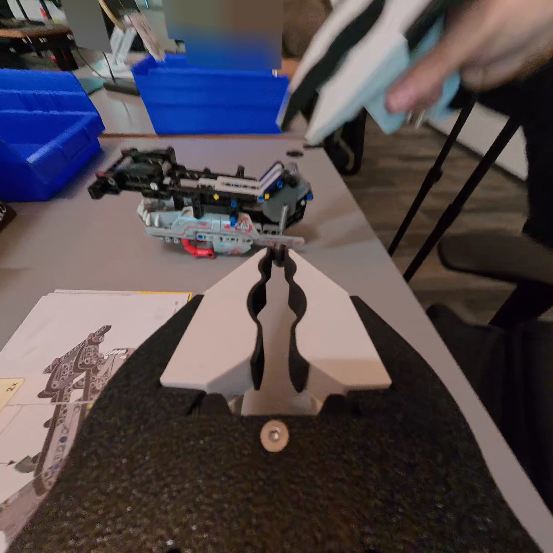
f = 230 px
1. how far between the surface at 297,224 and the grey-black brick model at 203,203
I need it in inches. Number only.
5.2
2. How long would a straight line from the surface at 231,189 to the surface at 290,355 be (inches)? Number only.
6.8
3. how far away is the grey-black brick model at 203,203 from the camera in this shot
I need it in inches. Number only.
8.4
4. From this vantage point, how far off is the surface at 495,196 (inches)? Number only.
76.4
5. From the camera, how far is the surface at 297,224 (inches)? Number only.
12.0
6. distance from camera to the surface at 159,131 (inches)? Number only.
18.9
